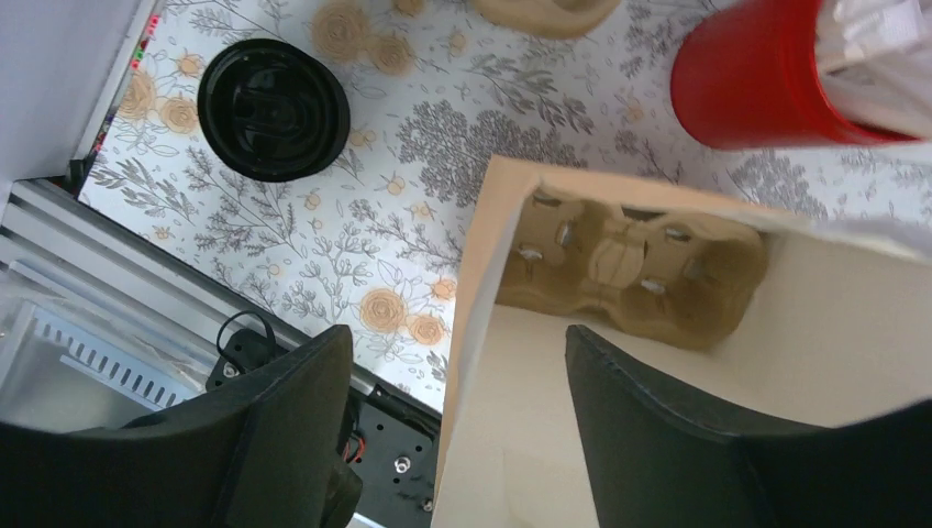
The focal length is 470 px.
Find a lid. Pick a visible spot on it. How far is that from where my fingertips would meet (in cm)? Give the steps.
Where the fingertips would meet: at (461, 328), depth ≈ 14.9 cm
Lid: at (273, 107), depth ≈ 30.6 cm
Ahead = object depth - fingertip depth = 30.6 - 14.9 = 15.7 cm
Right of the fingertips ≈ -12.5 cm
Down from the fingertips ≈ -12.4 cm
Total distance = sqrt(ahead^2 + right^2 + down^2) = sqrt(15.7^2 + (-12.5)^2 + (-12.4)^2) = 23.6 cm
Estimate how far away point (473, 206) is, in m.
0.384
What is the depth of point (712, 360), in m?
0.350
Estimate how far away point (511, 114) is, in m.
0.367
